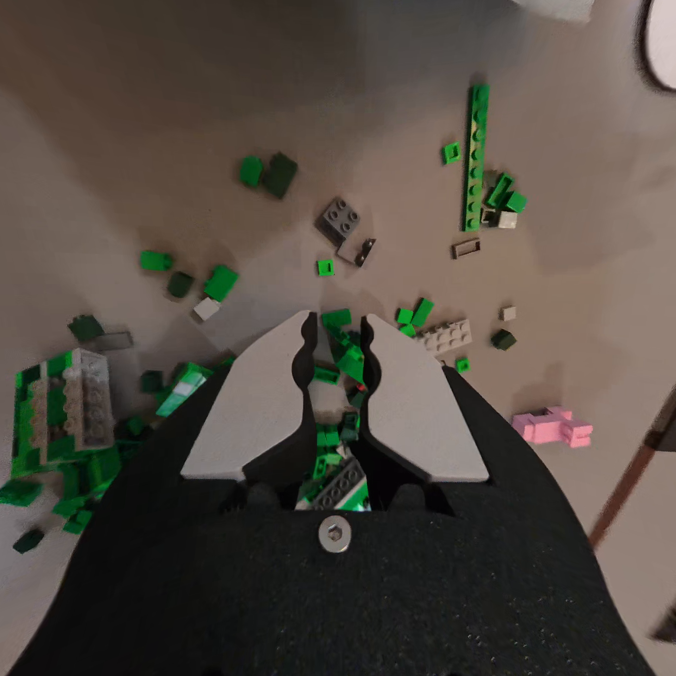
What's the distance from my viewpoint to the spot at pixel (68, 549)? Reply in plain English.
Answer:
It's about 18.9 cm away.
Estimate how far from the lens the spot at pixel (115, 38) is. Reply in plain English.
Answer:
About 11.2 cm.
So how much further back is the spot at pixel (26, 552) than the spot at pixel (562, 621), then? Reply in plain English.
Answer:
Something like 14.3 cm.
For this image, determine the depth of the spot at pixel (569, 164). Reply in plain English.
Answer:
Close to 15.3 cm.
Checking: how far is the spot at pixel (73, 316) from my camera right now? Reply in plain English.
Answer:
Maybe 14.4 cm.
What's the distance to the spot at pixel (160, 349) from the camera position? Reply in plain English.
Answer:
15.5 cm from the camera.
